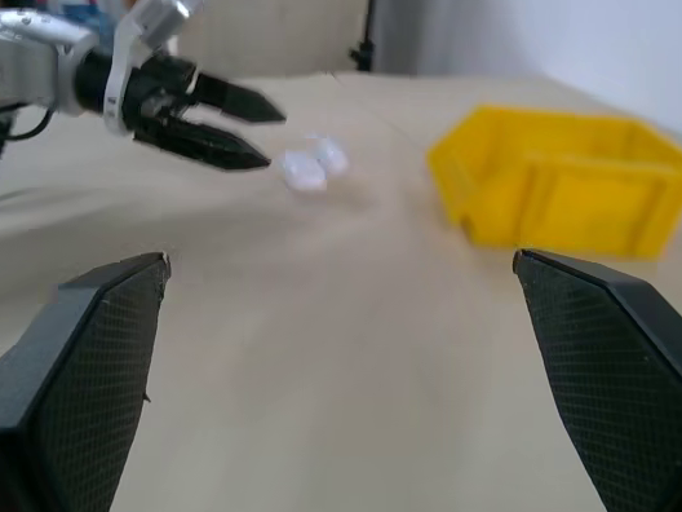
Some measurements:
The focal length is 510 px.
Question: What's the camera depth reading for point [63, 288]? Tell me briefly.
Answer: About 0.074 meters from the camera.

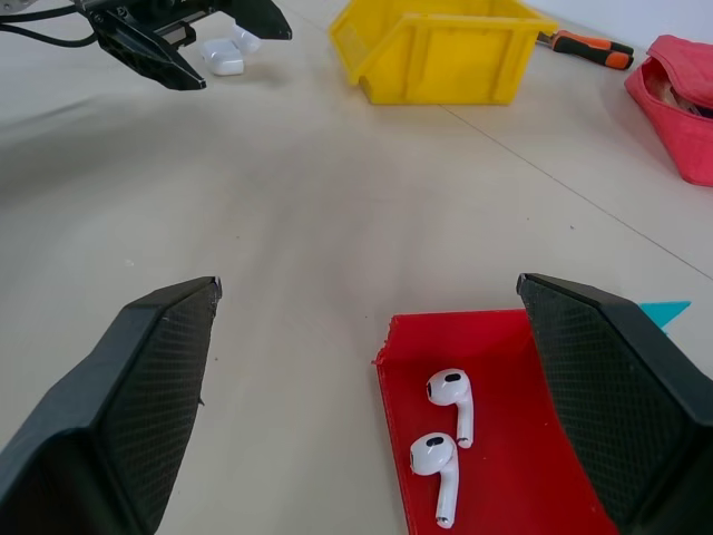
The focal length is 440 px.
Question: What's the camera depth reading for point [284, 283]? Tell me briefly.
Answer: About 0.253 meters from the camera.

